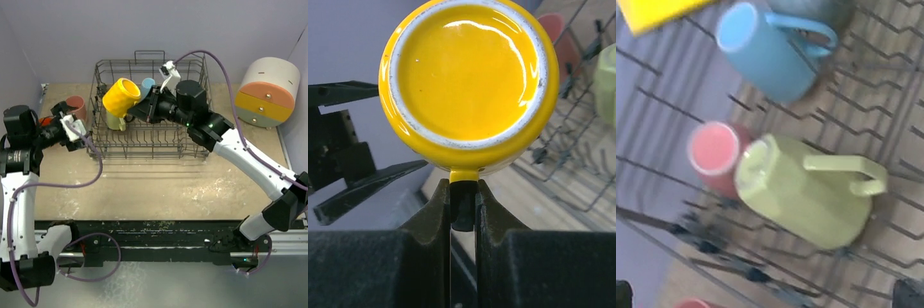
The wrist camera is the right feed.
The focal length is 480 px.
- distance the light blue mug at pixel x=763, y=37 and the pale yellow-green mug at pixel x=806, y=184
- about 7.3 inches
- the pale yellow-green mug at pixel x=806, y=184 further from lens than the light blue mug at pixel x=763, y=37
- no
- What's the camera's distance to the pink cup at pixel x=714, y=150?
- about 19.7 inches
- How far away from the viewer does pixel x=739, y=227 sit?
- about 24.3 inches
- Please tell me the depth of pixel x=892, y=40 as seen from the camera.
- about 22.4 inches
